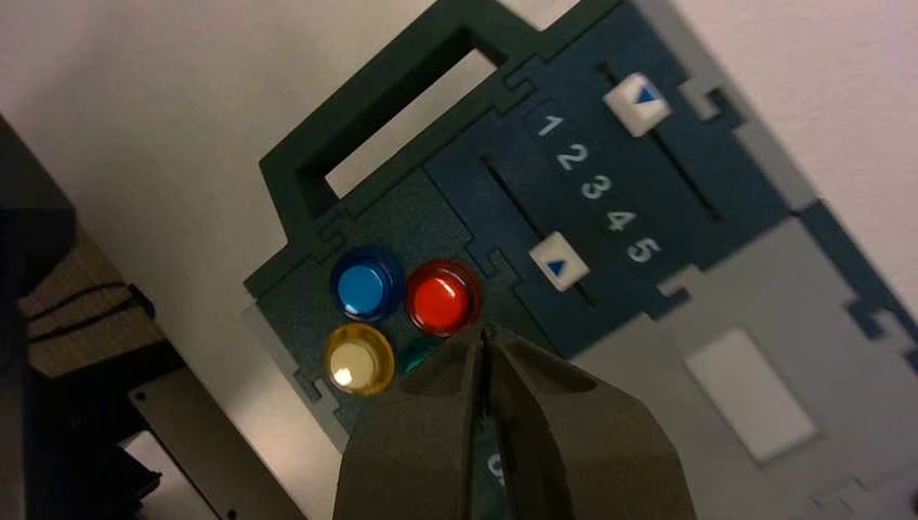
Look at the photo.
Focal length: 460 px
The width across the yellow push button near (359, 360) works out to 30 millimeters.
